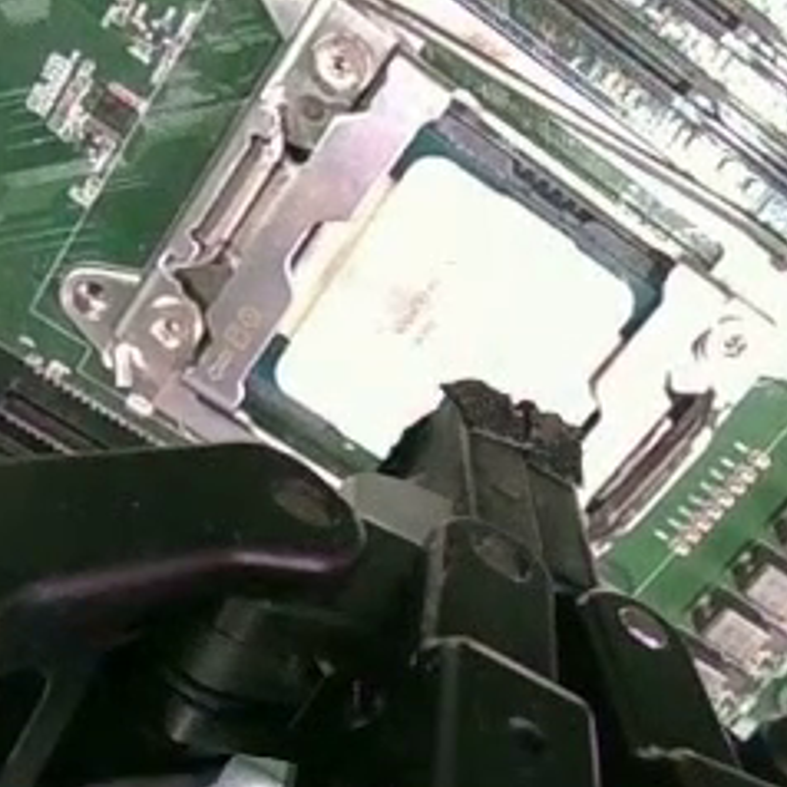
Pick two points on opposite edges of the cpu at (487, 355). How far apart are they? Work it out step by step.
Real size ≈ 4.3 cm
Endpoints: (337, 262), (584, 415)
Apparent size = sqrt((584 - 337)^2 + (415 - 262)^2) = 291 px
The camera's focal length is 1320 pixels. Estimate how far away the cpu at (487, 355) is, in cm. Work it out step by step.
Depth = focal length * real size / apparent size = 1320 * 4.3 / 291 = 19.5 cm
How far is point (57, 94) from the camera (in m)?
0.185
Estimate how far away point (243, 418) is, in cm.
20.3
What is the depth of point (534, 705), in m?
0.095
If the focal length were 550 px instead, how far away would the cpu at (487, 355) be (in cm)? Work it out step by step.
Depth = focal length * real size / apparent size = 550 * 4.3 / 291 = 8.1 cm
